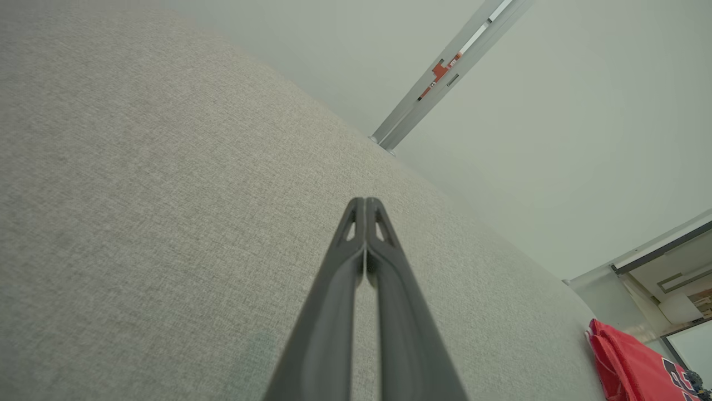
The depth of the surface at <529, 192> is 0.845 metres.
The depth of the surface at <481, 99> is 0.694 metres.
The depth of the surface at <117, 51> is 0.232 metres.
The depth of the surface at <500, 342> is 0.284 metres.
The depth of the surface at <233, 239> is 0.183 metres.
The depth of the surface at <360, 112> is 0.744 metres.
